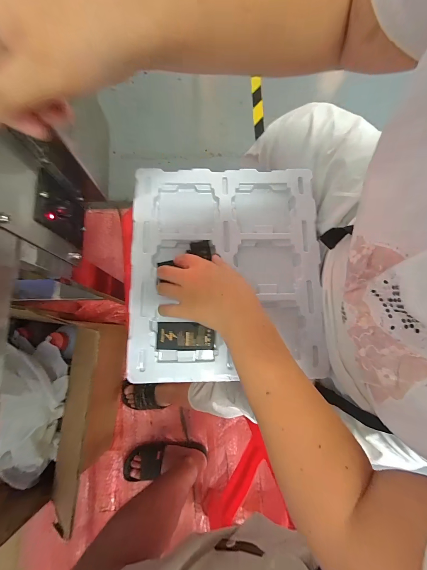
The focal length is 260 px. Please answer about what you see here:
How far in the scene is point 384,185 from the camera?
212 millimetres

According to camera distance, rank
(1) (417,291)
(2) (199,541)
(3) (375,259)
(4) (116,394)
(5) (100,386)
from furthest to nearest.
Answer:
(4) (116,394)
(5) (100,386)
(2) (199,541)
(3) (375,259)
(1) (417,291)

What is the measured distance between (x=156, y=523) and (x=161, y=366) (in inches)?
18.05

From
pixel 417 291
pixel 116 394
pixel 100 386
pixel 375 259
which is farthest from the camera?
pixel 116 394

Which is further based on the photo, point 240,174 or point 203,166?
point 203,166

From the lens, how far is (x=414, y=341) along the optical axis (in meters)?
0.19

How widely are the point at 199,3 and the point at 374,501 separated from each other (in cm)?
34.9

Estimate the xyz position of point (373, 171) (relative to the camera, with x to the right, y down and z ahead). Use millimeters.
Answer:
(140, -100, 225)

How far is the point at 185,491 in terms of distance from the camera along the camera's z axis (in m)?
0.67

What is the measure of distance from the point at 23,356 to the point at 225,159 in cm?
97.5

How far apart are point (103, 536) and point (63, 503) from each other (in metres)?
0.13

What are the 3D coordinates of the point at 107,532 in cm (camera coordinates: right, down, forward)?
(-21.2, 49.4, 51.3)

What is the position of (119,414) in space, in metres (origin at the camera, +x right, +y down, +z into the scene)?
(-0.298, 0.408, 0.812)

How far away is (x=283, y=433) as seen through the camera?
0.21 m

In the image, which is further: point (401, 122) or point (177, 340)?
point (177, 340)

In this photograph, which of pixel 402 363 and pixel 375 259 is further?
pixel 375 259

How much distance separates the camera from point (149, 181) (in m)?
0.40

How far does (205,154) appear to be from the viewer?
3.463 feet

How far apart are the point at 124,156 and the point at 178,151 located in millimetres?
215

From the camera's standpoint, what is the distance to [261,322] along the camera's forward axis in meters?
0.27

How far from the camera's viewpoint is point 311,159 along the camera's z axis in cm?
43.9

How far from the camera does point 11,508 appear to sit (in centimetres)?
50.2

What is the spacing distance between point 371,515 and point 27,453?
64.7 cm
